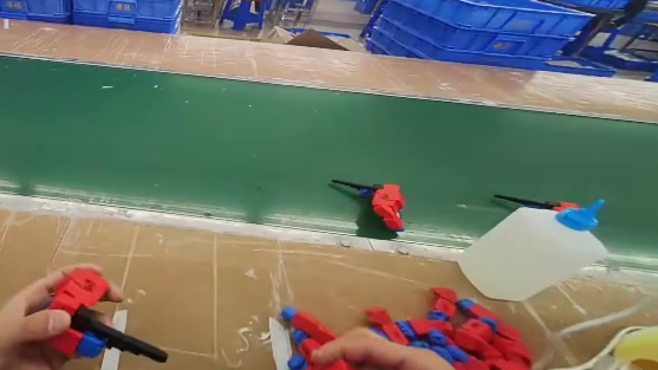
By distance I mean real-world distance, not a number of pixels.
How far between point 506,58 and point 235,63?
120.9cm

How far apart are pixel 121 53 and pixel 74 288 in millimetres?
942

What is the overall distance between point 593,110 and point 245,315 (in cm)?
141.1

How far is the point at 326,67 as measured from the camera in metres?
1.232

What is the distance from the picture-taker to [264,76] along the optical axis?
1.051 m

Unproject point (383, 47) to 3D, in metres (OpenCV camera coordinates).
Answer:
(0.301, -0.882, 1.947)

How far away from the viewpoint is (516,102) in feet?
4.583

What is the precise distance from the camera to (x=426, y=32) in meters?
1.654

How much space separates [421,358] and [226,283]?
22.2 cm

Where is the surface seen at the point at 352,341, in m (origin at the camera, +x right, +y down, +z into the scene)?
(0.008, 0.155, 0.383)

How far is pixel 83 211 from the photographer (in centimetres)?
48.9

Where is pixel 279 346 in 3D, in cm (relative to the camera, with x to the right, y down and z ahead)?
(-6.0, 21.7, 48.4)

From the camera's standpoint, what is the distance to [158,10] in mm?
1130

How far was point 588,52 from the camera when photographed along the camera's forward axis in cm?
614.7

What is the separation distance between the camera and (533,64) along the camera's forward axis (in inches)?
77.52

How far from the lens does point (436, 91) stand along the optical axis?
1265mm
